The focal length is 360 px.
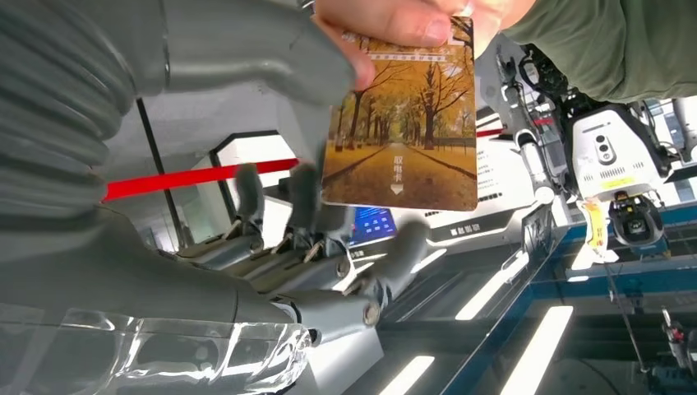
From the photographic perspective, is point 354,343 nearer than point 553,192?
No

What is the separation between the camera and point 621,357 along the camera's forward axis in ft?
8.11

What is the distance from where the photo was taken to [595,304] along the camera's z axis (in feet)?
10.16

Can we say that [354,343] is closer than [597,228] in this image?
No

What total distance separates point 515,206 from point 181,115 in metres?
5.38

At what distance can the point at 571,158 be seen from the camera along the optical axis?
5.122 ft

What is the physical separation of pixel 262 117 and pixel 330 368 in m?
2.42

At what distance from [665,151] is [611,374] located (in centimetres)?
173.9

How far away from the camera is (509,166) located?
604.1 centimetres

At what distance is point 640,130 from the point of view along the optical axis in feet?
4.68

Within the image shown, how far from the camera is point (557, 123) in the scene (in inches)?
64.68

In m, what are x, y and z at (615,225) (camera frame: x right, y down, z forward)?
(1.230, 0.105, 1.610)

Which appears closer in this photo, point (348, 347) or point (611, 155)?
point (611, 155)

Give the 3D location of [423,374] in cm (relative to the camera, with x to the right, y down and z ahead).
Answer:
(63.9, 144.5, 296.1)

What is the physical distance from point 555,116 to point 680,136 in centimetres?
45.6

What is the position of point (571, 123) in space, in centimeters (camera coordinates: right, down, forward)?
(98.1, -34.7, 153.6)

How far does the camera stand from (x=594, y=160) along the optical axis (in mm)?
1488

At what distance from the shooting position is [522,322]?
324.4 centimetres

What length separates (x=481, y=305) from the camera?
377.5 centimetres

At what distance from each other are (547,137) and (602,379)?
180.3cm

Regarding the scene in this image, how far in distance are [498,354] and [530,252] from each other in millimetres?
1946
